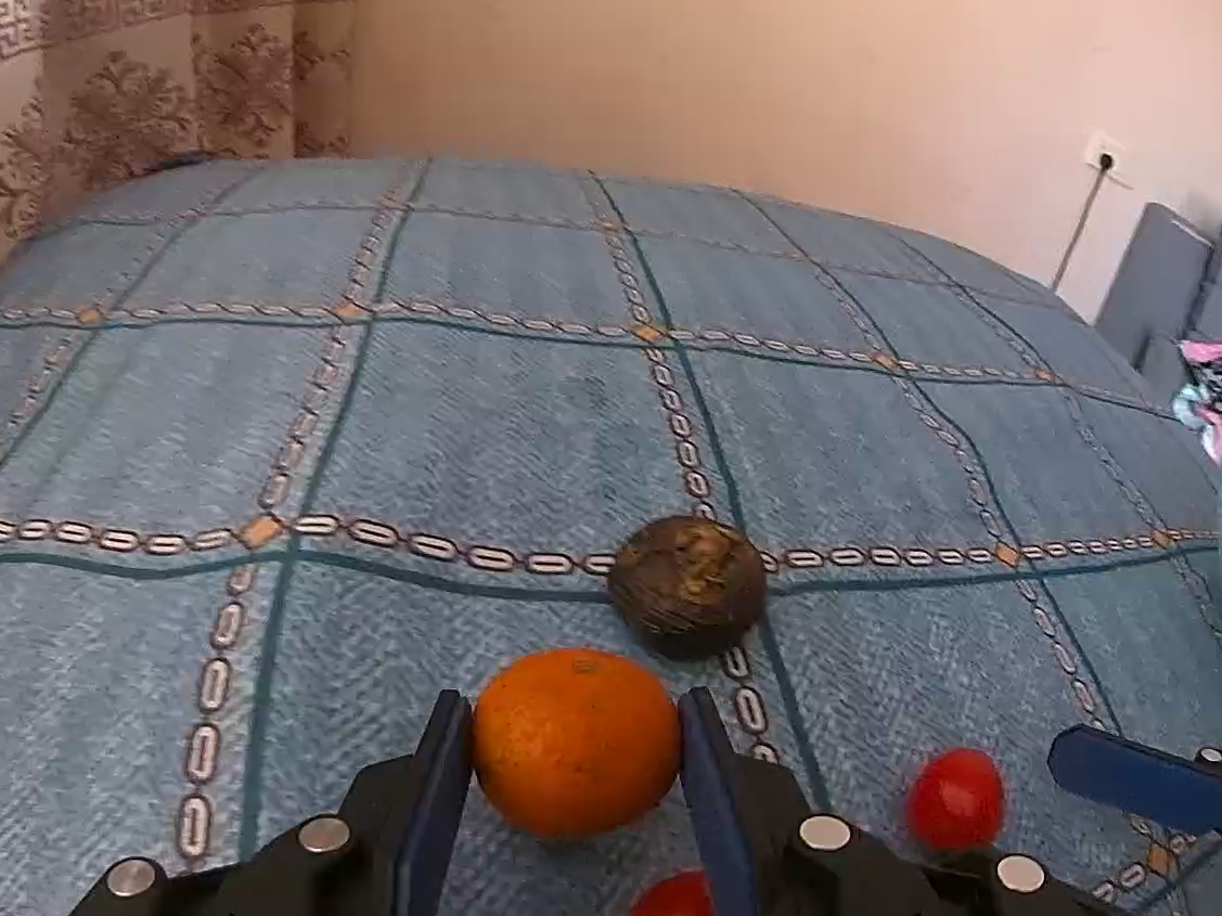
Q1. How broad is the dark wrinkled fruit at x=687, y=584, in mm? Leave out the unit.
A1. 38

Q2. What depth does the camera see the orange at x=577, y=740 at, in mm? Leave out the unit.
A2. 106

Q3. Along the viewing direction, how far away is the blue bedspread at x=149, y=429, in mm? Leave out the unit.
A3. 188

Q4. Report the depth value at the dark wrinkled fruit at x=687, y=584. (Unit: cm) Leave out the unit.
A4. 15.7

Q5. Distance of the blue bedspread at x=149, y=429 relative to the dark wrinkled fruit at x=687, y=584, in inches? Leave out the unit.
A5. 7.0

